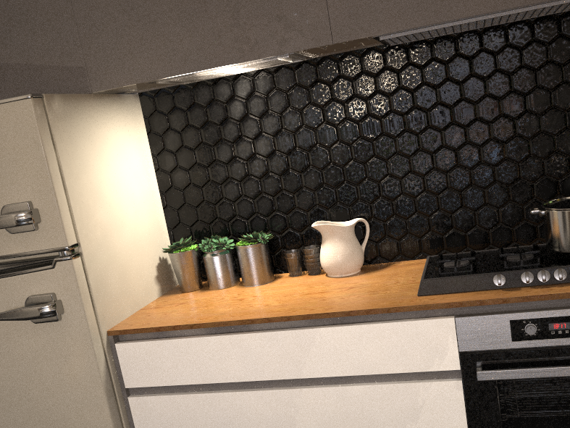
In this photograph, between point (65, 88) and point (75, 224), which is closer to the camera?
point (75, 224)

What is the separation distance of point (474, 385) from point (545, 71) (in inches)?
44.7

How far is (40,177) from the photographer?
2109 millimetres

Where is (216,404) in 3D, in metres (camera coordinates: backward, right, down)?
(-2.19, -0.24, 0.66)

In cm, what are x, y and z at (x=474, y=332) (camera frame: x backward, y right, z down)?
(-190, 57, 36)

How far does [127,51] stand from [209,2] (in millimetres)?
347

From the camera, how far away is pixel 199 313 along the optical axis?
2.27 m

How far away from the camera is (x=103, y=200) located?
7.74 ft

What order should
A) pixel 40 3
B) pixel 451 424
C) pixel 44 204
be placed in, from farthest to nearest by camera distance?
pixel 40 3 > pixel 44 204 > pixel 451 424

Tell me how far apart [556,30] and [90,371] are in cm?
199

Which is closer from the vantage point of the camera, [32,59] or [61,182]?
[61,182]

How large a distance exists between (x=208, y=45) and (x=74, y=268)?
0.88 m

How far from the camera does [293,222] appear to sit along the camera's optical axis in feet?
8.62

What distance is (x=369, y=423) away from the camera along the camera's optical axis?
6.72ft

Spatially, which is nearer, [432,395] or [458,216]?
[432,395]

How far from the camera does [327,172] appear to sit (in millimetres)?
2551

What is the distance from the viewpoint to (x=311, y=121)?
2.53 meters

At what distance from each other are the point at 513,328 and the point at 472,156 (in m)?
0.76

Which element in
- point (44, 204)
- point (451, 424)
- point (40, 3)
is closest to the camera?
point (451, 424)

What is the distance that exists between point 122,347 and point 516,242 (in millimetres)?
1501

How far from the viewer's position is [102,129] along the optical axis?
95.3 inches

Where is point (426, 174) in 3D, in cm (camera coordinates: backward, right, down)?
(-245, 54, -15)

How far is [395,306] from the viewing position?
1.96 metres
